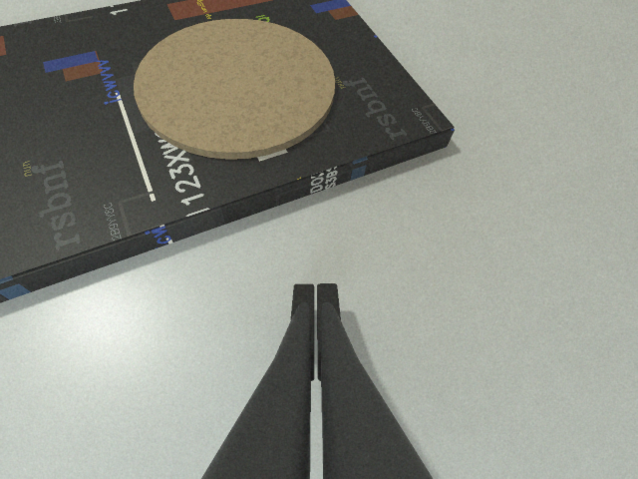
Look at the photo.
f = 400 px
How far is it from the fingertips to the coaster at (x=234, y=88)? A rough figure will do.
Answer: 4 inches.
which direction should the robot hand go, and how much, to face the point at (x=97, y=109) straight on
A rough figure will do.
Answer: 4 inches to the left, 2 inches up.
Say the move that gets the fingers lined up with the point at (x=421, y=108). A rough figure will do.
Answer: 2 inches to the right, 2 inches up.
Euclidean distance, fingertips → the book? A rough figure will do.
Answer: 3 inches.
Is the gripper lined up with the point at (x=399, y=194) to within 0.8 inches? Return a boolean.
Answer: False
